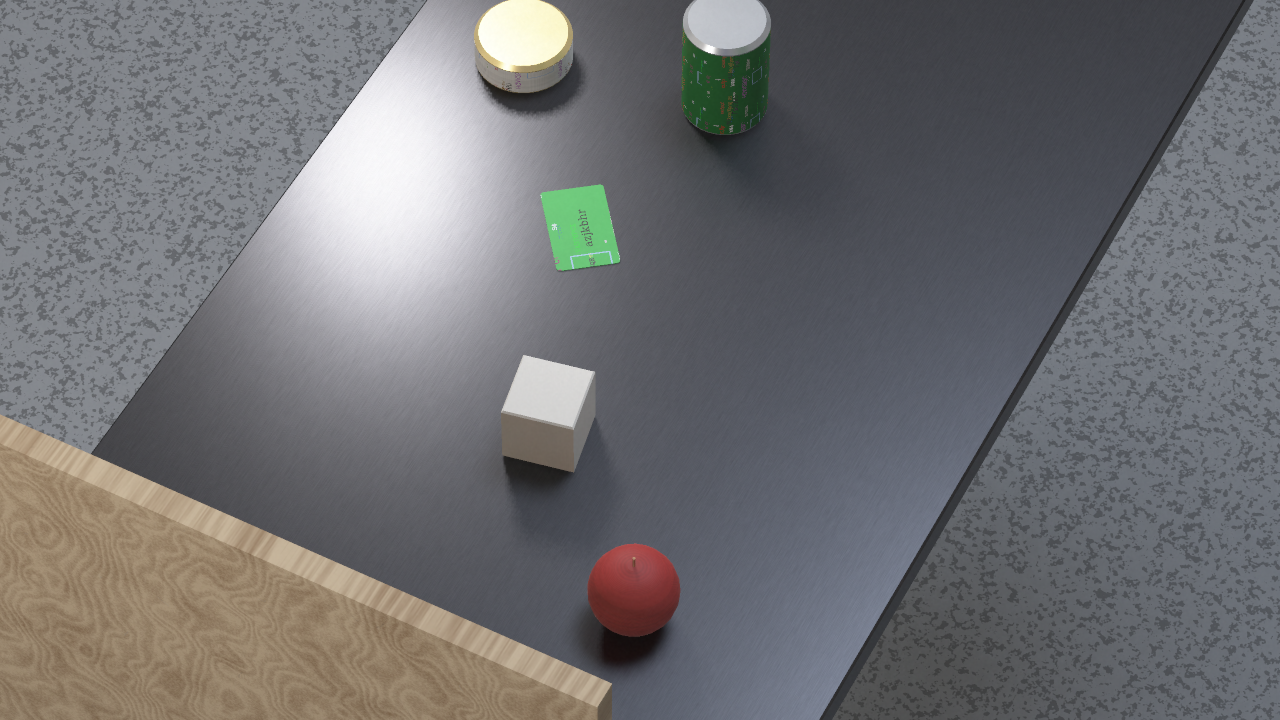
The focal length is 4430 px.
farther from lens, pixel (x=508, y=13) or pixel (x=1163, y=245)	Pixel (x=1163, y=245).
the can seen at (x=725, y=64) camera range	3.7 m.
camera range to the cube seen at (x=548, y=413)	3.5 m.
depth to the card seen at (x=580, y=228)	3.7 m.
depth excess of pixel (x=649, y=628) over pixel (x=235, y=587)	0.6 m.
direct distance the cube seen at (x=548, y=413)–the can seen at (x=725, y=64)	0.4 m.
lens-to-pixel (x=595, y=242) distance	3.7 m.
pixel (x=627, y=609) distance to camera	3.4 m.
